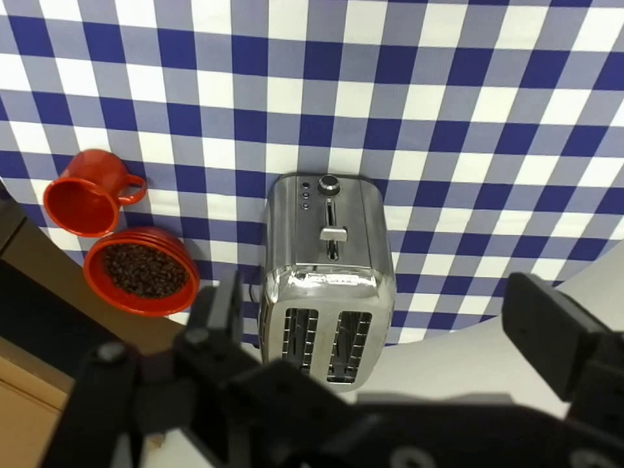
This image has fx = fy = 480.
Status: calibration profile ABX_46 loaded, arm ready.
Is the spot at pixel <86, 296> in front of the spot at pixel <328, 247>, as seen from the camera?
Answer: No.
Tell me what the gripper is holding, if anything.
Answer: It doesn't appear to be holding anything
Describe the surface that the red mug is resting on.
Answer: A blue and white checkered cloth
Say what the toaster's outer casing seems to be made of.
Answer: Shiny metal, likely stainless steel
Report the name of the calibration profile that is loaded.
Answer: The loaded calibration profile is ABX_46.
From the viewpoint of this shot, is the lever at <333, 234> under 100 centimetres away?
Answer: Yes.
